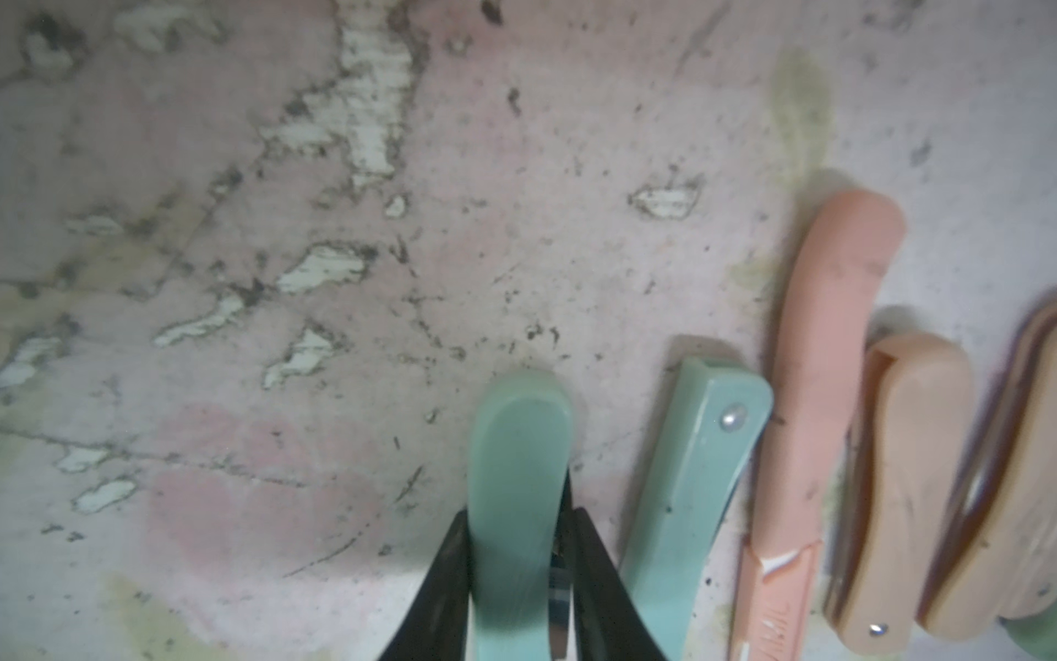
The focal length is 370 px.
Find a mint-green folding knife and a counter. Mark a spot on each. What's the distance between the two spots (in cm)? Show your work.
Mint-green folding knife: pixel (521, 428), depth ≈ 8.2 cm
Counter: pixel (287, 287), depth ≈ 7.6 cm
Gap across the image ≈ 5.6 cm
Depth gap = 8.2 − 7.6 = 0.6 cm
Distance = √(gap across the image² + depth gap²) = √(5.6² + 0.6²) = 5.6 cm
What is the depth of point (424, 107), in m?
0.069
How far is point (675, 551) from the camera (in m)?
0.093
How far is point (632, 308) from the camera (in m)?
0.083
